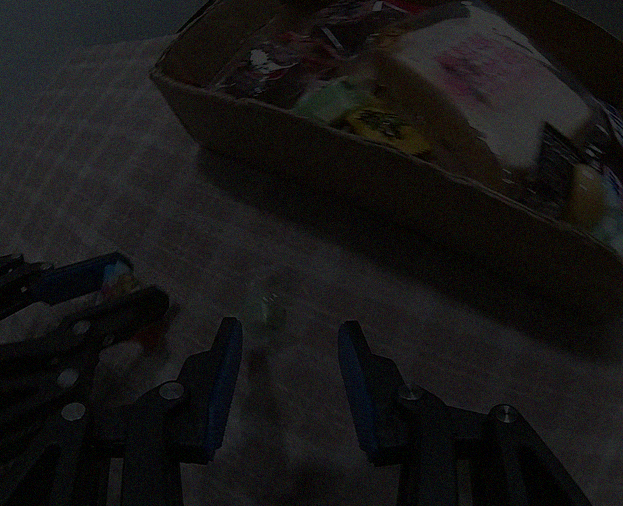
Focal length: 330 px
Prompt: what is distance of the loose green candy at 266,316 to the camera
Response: about 5.6 inches

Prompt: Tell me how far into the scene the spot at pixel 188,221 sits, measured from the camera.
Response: about 6.7 inches

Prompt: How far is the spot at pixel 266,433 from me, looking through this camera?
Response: about 5.1 inches

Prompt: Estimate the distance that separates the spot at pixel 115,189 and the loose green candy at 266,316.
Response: about 5.4 inches

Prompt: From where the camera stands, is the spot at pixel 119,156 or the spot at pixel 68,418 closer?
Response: the spot at pixel 68,418

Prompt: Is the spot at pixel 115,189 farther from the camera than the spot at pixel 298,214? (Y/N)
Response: Y

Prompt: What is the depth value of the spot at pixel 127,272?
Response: about 5.6 inches

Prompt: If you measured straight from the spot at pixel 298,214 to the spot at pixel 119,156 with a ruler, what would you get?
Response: about 5.5 inches

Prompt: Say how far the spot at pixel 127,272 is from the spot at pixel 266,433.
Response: about 3.9 inches

